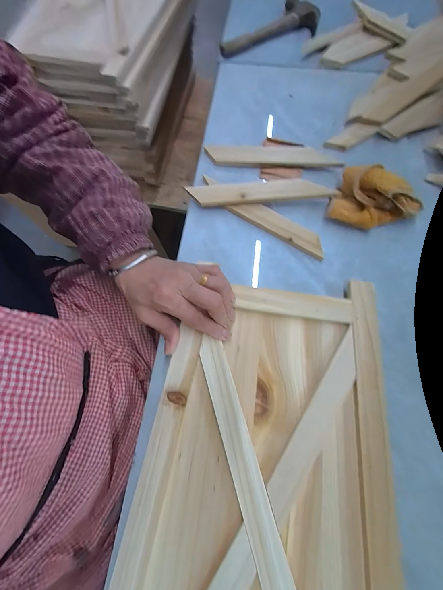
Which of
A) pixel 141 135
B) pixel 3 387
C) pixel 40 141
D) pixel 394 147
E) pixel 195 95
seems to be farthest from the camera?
pixel 195 95

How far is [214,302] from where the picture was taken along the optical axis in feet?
0.765

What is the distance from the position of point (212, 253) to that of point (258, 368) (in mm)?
156

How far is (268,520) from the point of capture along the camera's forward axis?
21.5 cm

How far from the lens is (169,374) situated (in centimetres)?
25.6

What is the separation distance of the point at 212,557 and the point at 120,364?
19.6cm

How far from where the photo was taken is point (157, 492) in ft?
0.747

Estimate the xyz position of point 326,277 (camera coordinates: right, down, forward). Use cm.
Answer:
(13.2, -2.2, 30.4)

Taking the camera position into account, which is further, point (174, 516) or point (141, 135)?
point (141, 135)

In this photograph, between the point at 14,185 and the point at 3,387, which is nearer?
the point at 3,387

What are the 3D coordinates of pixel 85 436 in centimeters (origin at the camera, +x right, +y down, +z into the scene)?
(-13.6, 14.2, 24.3)

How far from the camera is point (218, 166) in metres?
0.363

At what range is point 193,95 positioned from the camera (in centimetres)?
73.9

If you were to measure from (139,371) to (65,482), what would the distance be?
121mm

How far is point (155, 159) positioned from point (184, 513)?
25.22 inches

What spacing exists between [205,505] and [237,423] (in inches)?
3.02

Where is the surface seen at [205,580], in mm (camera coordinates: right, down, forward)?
(-13, 239, 202)

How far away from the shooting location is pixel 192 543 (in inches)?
8.37

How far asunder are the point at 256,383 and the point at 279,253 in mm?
162

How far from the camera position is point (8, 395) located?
0.135m

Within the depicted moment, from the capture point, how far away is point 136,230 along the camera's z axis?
0.865ft

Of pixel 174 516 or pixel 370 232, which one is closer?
pixel 174 516

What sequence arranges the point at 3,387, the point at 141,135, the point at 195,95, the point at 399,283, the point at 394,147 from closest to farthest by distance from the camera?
the point at 3,387, the point at 399,283, the point at 394,147, the point at 141,135, the point at 195,95
